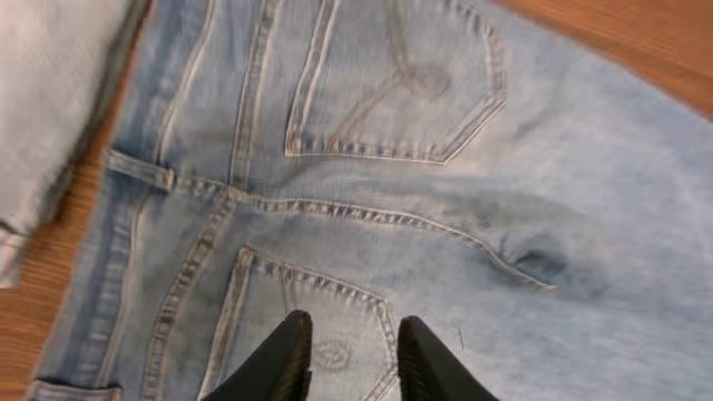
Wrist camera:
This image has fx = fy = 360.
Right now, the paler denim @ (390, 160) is 195 millimeters from the gripper tips.
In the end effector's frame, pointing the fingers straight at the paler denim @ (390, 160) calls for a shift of 25 millimeters to the right and 22 millimeters down.
